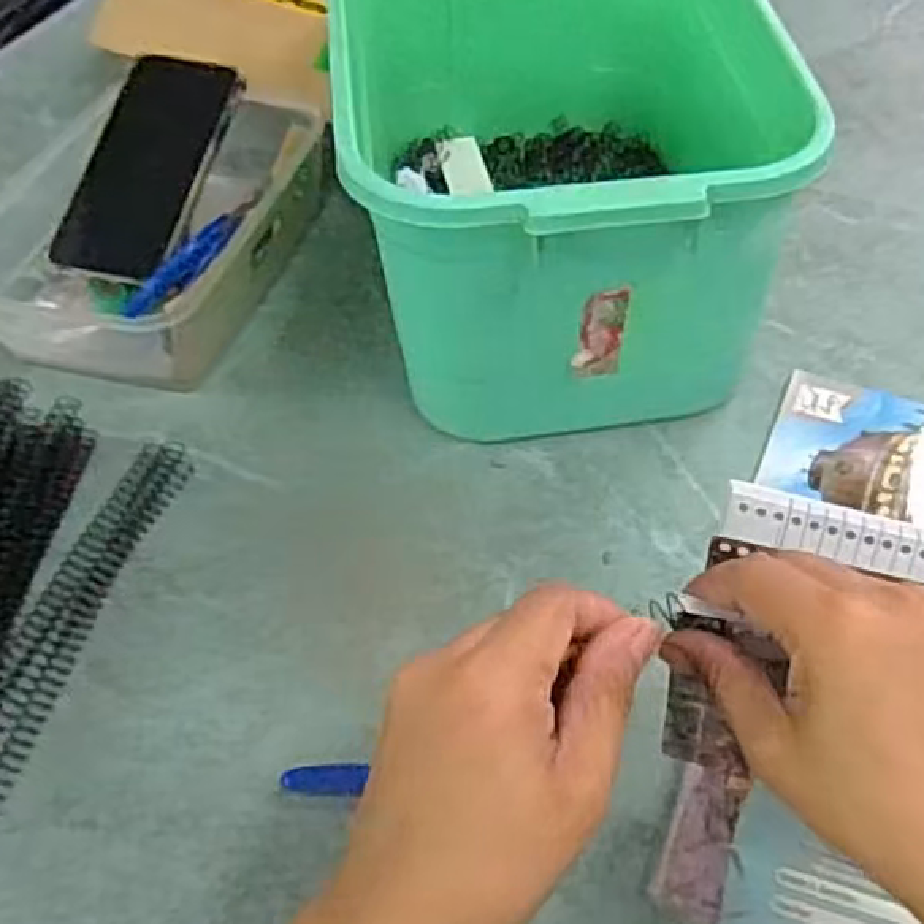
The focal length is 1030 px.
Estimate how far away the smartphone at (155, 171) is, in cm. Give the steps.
Opposite edges: (196, 63), (97, 280)
Actual size parallel to the image plane ≈ 15.3 cm
Apparent size = √((196 − 97)² + (280 − 63)²) = 239 px
Distance = focal length × actual size / apparent size = 1030 × 15.3 / 239 = 65.9 cm
